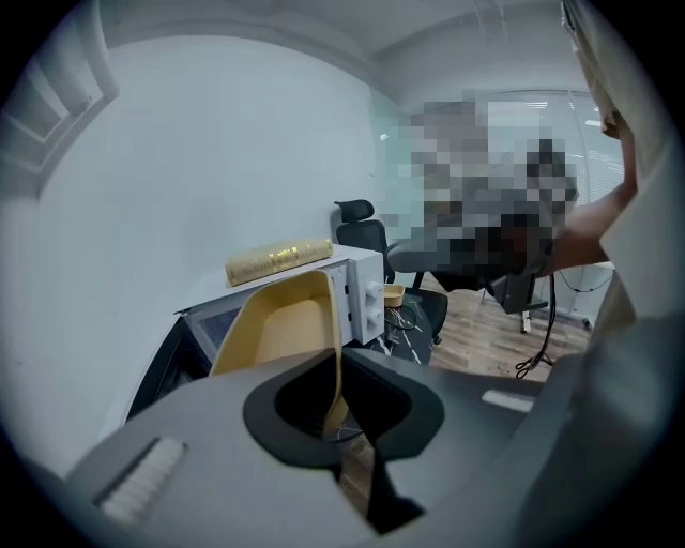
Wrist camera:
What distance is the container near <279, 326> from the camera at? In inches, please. 7.2 inches
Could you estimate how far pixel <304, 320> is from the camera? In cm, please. 18.0 centimeters
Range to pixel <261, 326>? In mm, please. 186 millimeters
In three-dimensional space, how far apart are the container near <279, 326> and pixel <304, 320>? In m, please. 0.034 meters
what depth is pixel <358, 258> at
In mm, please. 346 millimeters
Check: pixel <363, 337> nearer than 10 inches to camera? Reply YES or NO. NO
